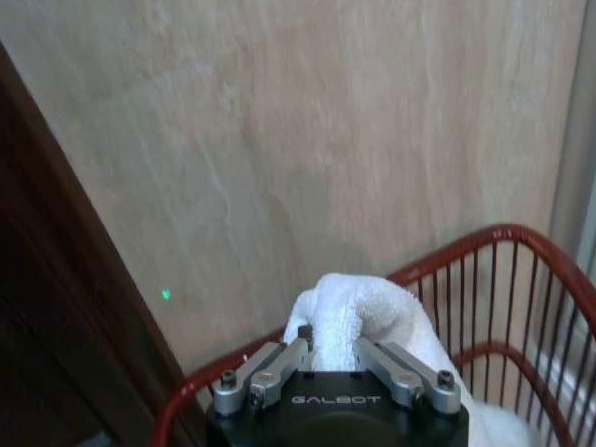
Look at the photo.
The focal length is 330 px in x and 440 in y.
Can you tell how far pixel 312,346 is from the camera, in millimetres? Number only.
174
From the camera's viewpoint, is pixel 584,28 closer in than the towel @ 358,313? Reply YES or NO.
NO.
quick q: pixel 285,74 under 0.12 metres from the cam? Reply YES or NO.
NO.
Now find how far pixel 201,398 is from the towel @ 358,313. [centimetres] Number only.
25.8
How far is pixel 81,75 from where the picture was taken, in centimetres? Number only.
25.6
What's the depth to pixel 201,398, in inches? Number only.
14.3
